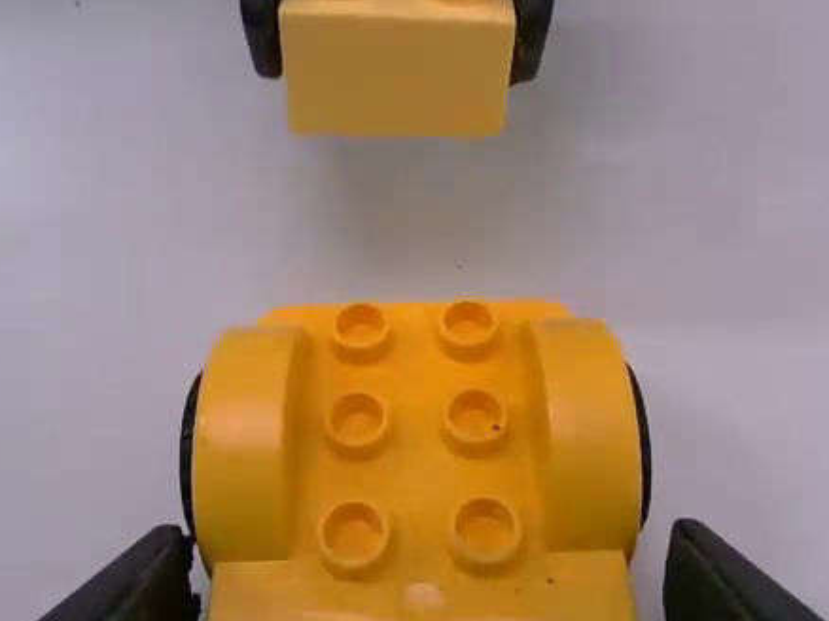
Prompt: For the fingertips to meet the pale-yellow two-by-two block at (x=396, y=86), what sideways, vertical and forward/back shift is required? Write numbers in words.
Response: five millimetres left; fifty-four millimetres up; thirty-seven millimetres forward

